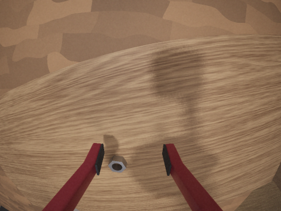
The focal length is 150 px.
[INFO] direct distance the nut at (116,166)–pixel (2,102): 0.193 metres.
[INFO] the nut at (116,166) depth: 0.172 metres.
[INFO] distance from camera to pixel (175,90): 0.139 metres.
[INFO] distance camera to pixel (195,159): 0.171 metres.
[INFO] lens-to-pixel (239,119) distance: 0.149 metres.
